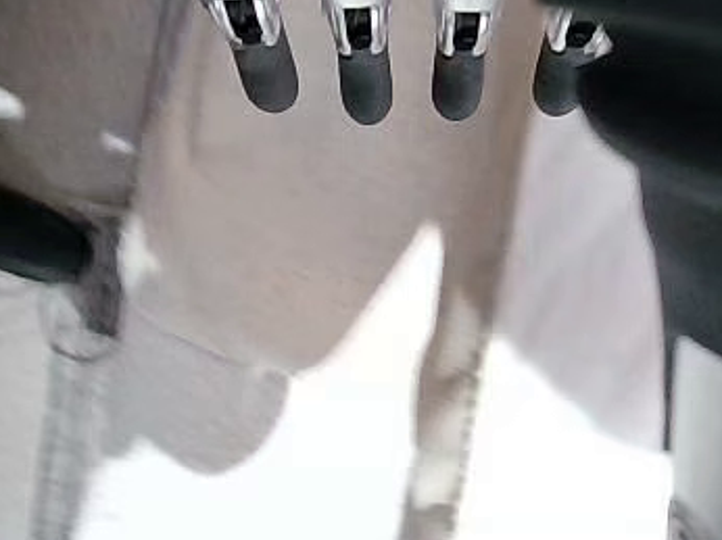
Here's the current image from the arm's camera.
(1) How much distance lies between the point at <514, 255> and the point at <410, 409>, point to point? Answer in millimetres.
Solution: 103 millimeters
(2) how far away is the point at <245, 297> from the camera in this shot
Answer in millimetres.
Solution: 402 millimeters
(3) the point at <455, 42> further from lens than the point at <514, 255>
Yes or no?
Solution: no
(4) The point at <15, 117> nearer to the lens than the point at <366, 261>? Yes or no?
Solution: no
